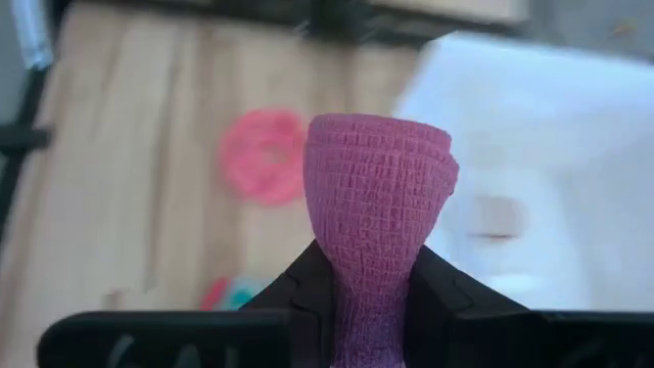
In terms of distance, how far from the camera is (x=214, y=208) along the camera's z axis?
1.285 ft

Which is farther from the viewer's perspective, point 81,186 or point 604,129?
point 604,129

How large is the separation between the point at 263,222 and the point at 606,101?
0.44 meters

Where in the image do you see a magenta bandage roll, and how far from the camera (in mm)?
(380, 194), 82 mm

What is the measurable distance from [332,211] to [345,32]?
0.51m

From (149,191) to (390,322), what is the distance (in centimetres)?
37.0

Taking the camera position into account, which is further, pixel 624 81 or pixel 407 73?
pixel 407 73

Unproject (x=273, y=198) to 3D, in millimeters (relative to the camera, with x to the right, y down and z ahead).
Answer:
(-66, 16, 413)

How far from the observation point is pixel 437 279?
0.07 metres

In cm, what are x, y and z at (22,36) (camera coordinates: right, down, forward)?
(-35.9, -17.7, 38.8)

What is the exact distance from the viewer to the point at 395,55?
553 millimetres

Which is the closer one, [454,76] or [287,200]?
[454,76]

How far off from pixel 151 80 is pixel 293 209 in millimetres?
252

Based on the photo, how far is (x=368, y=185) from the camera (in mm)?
83

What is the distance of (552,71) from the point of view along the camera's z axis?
1.052 feet

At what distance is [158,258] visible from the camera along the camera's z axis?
0.36 meters

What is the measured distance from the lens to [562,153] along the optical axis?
52.2 centimetres

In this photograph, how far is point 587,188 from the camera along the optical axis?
19.54 inches
